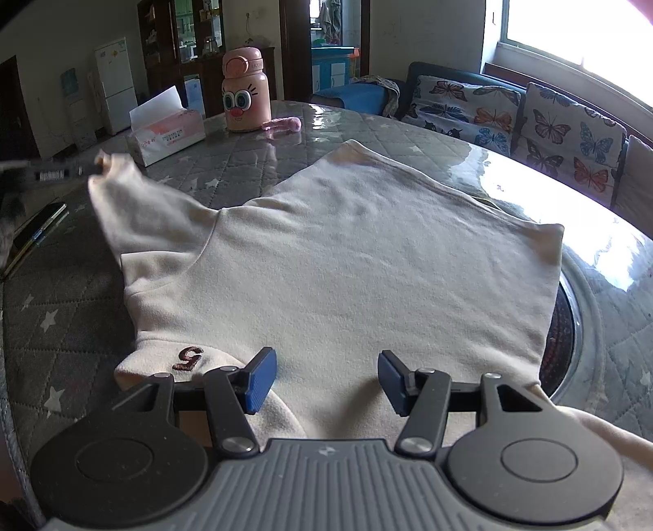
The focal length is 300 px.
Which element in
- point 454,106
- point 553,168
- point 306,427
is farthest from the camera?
point 454,106

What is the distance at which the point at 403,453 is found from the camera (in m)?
0.05

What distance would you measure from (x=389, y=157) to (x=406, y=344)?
0.950 feet

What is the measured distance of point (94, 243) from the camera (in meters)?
0.27

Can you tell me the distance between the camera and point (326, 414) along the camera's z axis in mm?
148

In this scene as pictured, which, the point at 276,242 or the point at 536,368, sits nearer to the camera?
the point at 536,368

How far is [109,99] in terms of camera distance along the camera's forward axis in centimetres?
278.1

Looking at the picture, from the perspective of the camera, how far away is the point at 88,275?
23.0 centimetres

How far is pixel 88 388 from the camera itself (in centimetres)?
15.3

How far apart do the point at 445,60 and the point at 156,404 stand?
6.834 ft

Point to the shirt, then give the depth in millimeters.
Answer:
(359, 262), 234 millimeters

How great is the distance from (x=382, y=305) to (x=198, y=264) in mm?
142

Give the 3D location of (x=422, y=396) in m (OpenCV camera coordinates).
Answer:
(0.027, 0.031, 0.078)

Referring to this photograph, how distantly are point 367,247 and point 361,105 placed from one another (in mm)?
1374

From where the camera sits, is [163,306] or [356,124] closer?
[163,306]

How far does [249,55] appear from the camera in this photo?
38.0cm

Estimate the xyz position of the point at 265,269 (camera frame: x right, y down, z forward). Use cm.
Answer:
(-4.6, -1.0, 22.4)

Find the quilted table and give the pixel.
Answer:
(61, 327)

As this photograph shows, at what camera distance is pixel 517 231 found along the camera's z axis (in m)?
0.26
